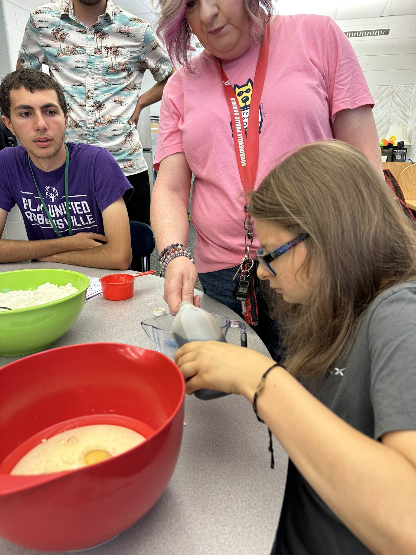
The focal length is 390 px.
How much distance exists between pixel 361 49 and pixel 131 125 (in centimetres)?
535

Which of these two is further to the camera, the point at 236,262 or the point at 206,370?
the point at 236,262

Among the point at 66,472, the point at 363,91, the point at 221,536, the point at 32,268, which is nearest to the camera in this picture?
the point at 66,472

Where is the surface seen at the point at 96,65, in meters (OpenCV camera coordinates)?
(-0.61, -1.16, 2.12)

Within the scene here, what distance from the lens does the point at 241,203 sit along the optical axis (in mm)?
993

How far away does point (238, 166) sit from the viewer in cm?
99

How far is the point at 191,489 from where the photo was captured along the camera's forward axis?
1.65 ft

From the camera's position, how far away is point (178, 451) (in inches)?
17.2

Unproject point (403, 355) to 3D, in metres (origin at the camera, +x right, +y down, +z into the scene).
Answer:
(0.24, 0.10, 0.48)

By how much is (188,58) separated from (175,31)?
3.3 inches

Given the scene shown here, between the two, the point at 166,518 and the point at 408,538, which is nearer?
the point at 408,538

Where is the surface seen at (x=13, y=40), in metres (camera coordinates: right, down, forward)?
(-1.67, -2.04, 3.32)

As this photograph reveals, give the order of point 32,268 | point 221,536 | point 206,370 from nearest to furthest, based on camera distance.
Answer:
point 221,536, point 206,370, point 32,268

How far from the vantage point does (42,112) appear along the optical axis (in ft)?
5.38

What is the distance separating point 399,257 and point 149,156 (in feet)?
19.3

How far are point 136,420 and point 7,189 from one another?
1.48 meters

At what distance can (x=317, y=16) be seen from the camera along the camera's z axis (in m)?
0.97

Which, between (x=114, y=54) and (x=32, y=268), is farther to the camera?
(x=114, y=54)

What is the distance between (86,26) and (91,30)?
3 cm

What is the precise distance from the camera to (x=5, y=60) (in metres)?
3.36

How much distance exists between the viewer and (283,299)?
2.84 feet

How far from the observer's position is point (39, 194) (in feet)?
5.44

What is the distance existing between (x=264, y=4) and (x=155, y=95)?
1667 millimetres
